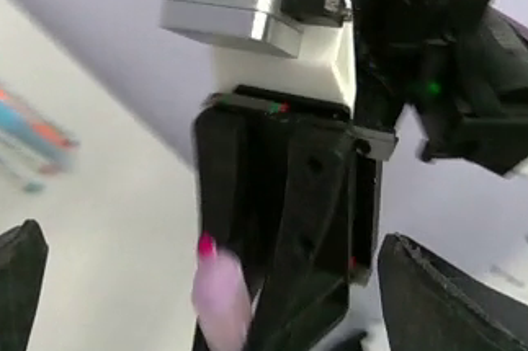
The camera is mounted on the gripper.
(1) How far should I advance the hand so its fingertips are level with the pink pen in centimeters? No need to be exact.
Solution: 4 cm
